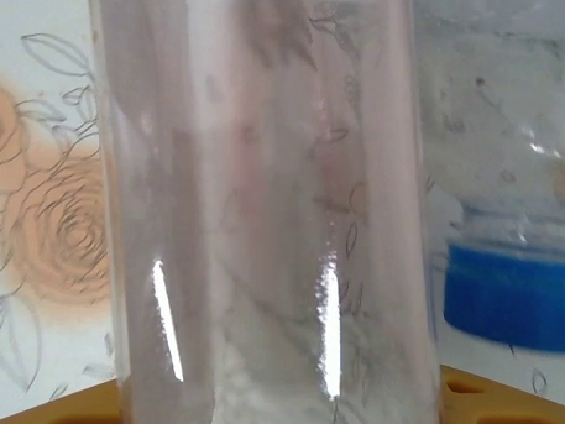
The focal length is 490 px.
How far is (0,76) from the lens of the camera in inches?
5.33

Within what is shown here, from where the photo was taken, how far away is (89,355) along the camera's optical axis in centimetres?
13.3

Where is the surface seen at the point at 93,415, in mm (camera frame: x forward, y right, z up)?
(72, -28, -30)

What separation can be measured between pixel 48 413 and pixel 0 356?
76mm

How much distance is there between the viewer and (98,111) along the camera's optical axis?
0.426 ft

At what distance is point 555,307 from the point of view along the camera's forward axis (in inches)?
3.43

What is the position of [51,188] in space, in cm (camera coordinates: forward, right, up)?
(13.4, -6.3, 0.6)

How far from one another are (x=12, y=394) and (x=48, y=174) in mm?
61

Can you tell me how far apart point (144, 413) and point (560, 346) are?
2.93 inches

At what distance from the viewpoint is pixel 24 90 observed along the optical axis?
135mm

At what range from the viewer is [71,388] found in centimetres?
13.3

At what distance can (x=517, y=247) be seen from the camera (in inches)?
3.47

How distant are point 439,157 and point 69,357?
0.111 metres

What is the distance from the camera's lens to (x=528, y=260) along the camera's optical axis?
8.7cm

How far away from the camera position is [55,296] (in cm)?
13.3

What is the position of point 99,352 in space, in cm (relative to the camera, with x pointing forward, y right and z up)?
(13.2, -4.9, -3.8)

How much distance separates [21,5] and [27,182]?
0.049 m

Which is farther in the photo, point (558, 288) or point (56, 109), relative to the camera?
point (56, 109)
